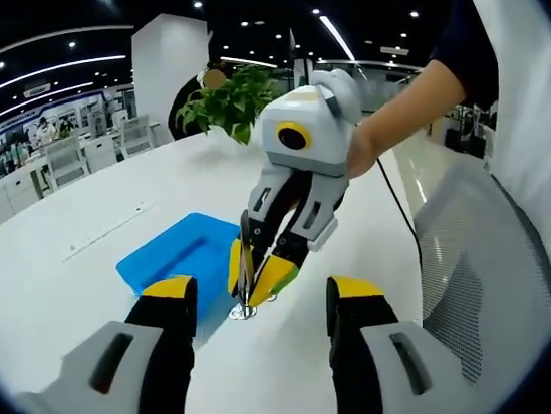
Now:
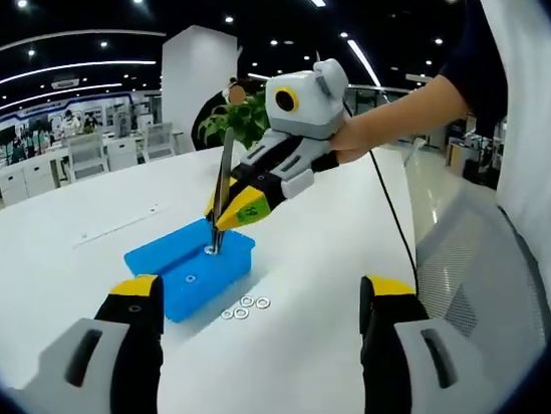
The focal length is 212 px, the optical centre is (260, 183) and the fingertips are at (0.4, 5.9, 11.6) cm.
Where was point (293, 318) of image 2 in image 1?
[301, 309]
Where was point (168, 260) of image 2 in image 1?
[162, 263]
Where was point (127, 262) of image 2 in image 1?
[120, 272]
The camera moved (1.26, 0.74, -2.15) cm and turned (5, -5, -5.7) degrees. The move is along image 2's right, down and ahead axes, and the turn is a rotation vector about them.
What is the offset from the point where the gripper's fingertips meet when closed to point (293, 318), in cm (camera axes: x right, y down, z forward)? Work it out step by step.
In image 1: (301, 309)
Lens distortion: too large to triangulate
Estimated depth ≈ 22.7 cm
Right of the camera ≈ 4.2 cm
Down from the camera ≈ 17.0 cm
From the fingertips = (right, down, depth) - fingertips = (4.2, 17.0, 22.7) - (0.4, 5.9, 11.6) = (3.8, 11.1, 11.1) cm
Would closing now pinch that exact spot? no
